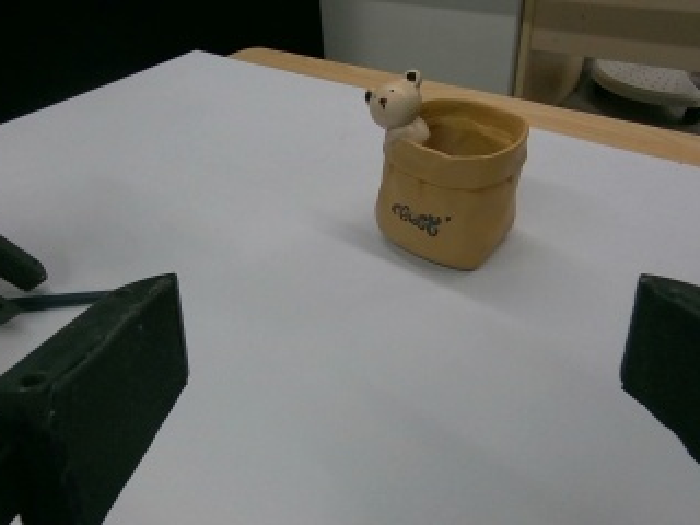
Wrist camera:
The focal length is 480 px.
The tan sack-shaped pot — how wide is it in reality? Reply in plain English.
The real width of the tan sack-shaped pot is roughly 7.4 centimeters.
